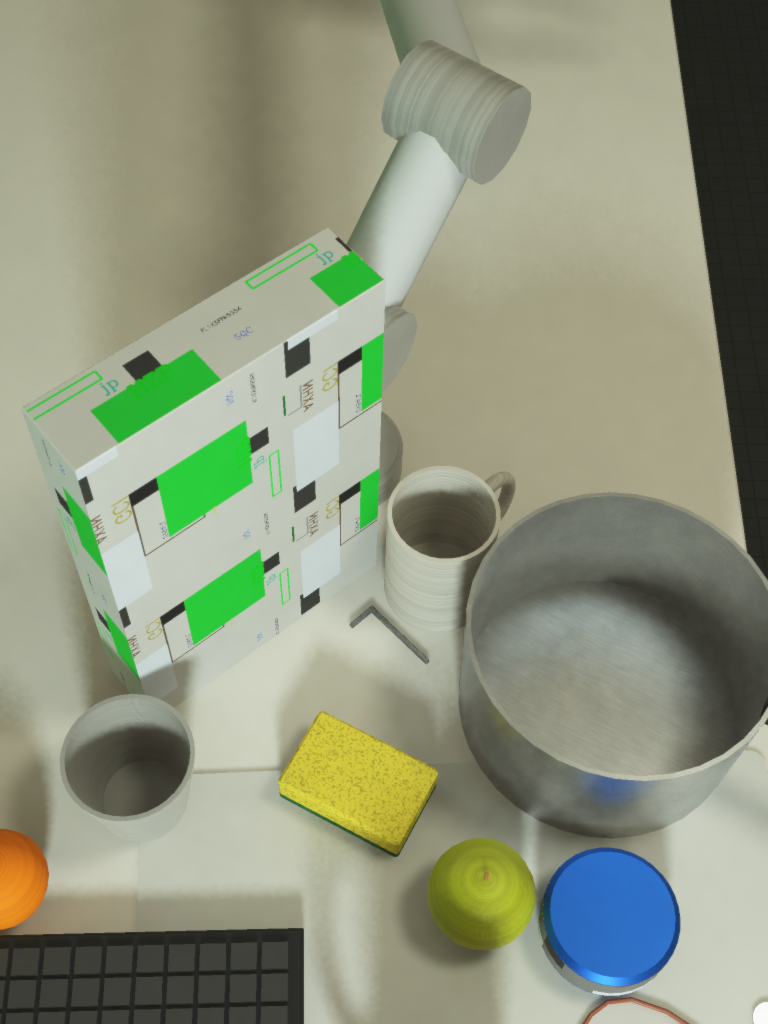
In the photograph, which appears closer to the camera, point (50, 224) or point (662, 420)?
point (662, 420)

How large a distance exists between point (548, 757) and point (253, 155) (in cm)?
65.5

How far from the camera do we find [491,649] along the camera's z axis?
96.9cm

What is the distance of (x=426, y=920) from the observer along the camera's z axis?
0.873 m

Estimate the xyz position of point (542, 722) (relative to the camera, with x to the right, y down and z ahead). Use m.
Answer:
(0.109, 0.144, 0.941)

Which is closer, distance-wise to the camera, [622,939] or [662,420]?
[622,939]

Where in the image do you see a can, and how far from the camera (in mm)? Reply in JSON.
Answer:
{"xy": [608, 921], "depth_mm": 840}

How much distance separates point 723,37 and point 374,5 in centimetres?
147.8

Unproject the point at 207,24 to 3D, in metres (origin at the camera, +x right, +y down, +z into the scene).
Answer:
(-0.169, -0.467, 1.314)

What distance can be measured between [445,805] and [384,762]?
0.053 metres

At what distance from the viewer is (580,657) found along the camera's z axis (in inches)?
38.07

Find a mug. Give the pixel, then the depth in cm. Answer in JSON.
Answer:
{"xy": [442, 530], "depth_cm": 100.1}

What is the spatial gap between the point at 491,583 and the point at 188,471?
26.3cm

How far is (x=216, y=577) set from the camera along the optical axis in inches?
33.52

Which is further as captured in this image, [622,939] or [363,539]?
[363,539]

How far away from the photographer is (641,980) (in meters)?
0.826

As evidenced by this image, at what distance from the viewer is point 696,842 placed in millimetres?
903

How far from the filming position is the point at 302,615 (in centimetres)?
98.3

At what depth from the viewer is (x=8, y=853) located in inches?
32.93
